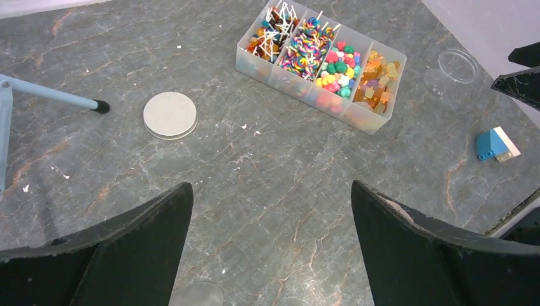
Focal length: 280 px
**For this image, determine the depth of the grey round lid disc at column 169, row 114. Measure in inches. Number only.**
17.3

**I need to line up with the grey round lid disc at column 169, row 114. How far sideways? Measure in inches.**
6.5 to the left

